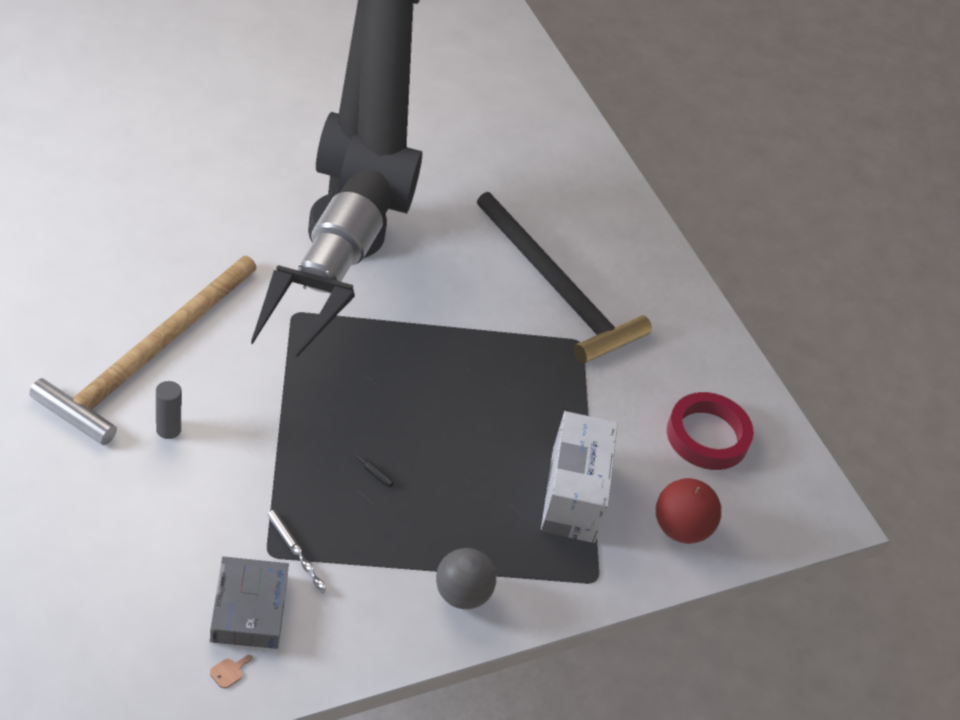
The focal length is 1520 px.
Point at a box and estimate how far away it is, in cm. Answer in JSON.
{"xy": [580, 477], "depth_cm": 173.0}
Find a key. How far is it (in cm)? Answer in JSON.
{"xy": [228, 671], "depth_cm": 158.3}
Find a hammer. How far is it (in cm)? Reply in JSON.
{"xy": [135, 359], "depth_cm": 181.2}
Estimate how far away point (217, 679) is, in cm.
157.5
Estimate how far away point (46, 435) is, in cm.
174.8
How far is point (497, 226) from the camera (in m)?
2.079
